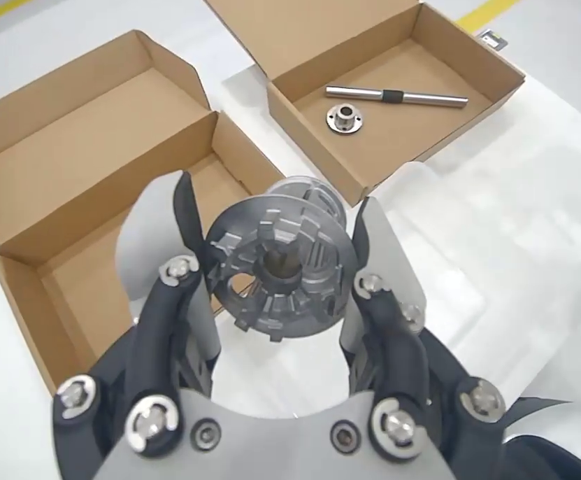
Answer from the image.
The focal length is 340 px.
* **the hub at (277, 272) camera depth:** 12.3cm
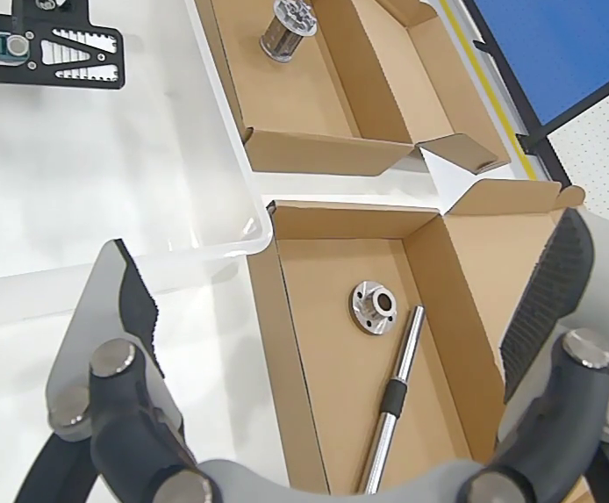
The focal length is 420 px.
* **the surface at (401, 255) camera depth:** 48.2cm
